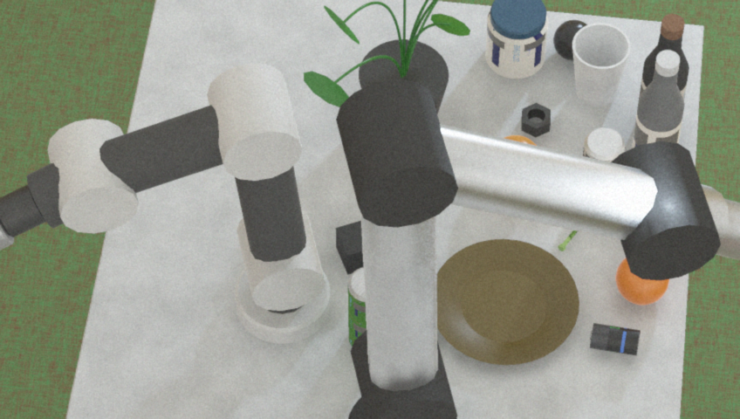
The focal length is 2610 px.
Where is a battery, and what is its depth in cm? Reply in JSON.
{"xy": [614, 339], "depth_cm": 332.7}
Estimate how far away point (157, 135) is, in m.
3.065
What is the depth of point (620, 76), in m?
3.528
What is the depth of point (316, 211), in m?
3.476
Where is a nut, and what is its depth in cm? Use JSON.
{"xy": [536, 113], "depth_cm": 355.6}
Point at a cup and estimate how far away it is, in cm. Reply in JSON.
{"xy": [599, 62], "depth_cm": 358.1}
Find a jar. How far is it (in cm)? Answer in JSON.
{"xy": [517, 37], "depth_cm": 352.6}
